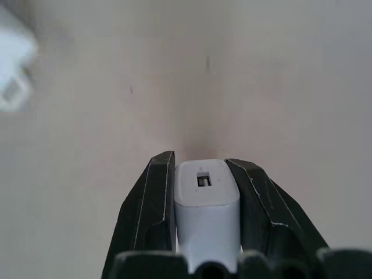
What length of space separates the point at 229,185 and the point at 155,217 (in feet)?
0.101

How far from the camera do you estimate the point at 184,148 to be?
124 millimetres

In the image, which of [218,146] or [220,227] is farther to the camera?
[218,146]

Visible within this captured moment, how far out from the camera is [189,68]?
0.388 ft

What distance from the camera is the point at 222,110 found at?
12.3cm

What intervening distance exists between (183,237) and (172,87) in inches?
2.95

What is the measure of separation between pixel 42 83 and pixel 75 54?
0.078ft

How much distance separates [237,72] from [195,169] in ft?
0.192

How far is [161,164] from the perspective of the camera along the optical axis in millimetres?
84

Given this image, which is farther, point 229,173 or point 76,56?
point 76,56

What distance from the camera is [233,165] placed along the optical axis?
90mm

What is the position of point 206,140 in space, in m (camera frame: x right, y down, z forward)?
(0.012, 0.001, 0.125)

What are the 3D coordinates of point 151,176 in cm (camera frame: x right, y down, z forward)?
(-1.0, 1.3, 7.7)

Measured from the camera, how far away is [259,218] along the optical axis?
0.212 ft

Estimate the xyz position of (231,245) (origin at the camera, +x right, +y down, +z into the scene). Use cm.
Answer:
(1.6, 3.6, 7.7)

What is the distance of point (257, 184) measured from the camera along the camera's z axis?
0.239ft

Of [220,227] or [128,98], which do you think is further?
[128,98]

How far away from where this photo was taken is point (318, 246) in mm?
57

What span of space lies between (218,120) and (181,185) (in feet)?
0.173

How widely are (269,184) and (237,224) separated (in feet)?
0.056

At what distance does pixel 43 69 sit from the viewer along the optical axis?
0.114m
